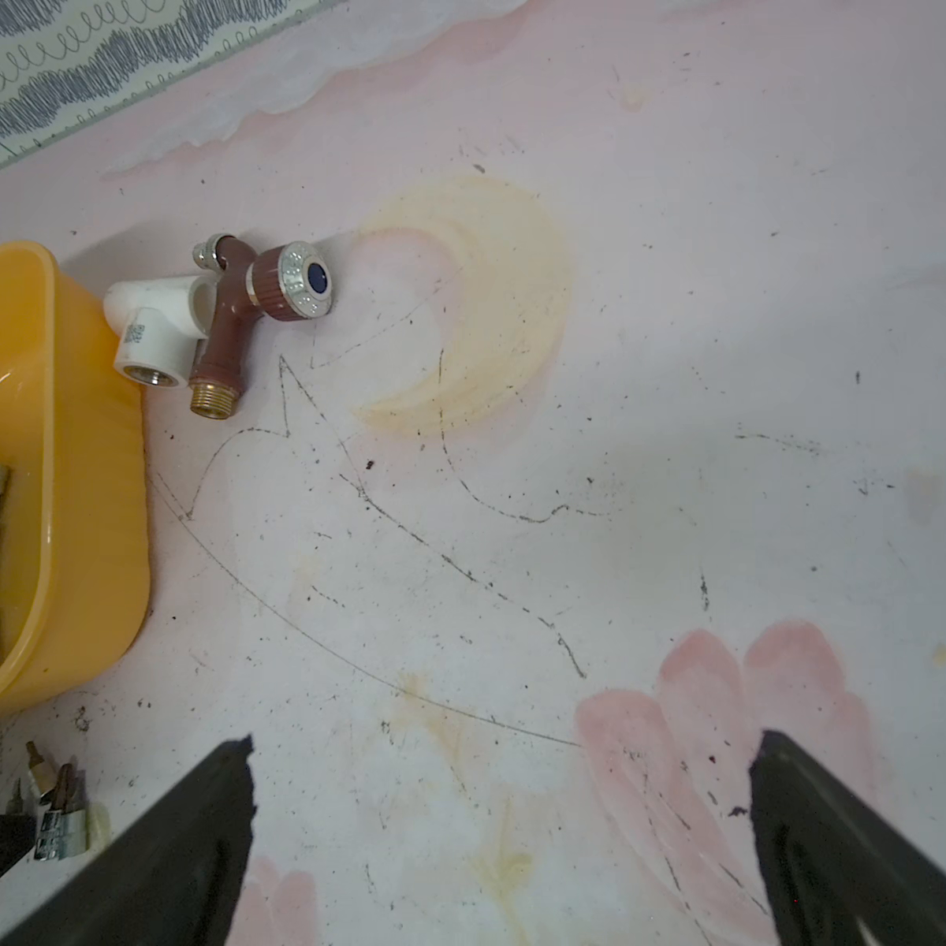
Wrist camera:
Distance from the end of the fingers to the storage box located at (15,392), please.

Around 44.4 cm

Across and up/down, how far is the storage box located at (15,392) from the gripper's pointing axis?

Left 33.8 cm, down 3.7 cm

